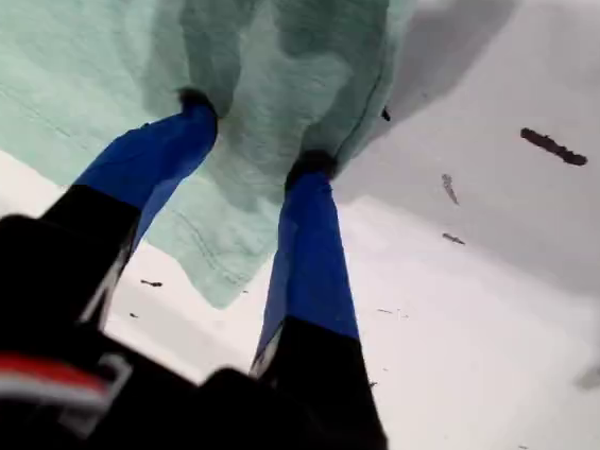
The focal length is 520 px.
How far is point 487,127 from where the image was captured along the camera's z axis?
0.451 ft

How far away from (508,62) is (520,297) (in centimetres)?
7.6

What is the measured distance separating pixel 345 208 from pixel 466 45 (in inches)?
2.47

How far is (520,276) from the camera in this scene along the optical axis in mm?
162

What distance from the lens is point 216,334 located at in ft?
0.814

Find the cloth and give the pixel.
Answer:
[80, 38]

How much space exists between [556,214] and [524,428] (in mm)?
102

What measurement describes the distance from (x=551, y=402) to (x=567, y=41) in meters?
0.130

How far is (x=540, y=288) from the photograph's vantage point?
6.37 inches

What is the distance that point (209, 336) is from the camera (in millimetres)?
252

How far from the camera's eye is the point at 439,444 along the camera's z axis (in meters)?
0.236

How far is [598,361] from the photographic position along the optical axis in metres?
0.171

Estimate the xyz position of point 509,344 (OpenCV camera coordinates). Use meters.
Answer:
(0.071, 0.041, 0.181)

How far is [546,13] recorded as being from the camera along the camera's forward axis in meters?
0.117

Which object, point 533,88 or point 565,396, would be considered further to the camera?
point 565,396

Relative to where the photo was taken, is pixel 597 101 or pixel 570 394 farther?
pixel 570 394

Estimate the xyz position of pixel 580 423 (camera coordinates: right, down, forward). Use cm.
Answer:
(10.1, 7.2, 19.2)
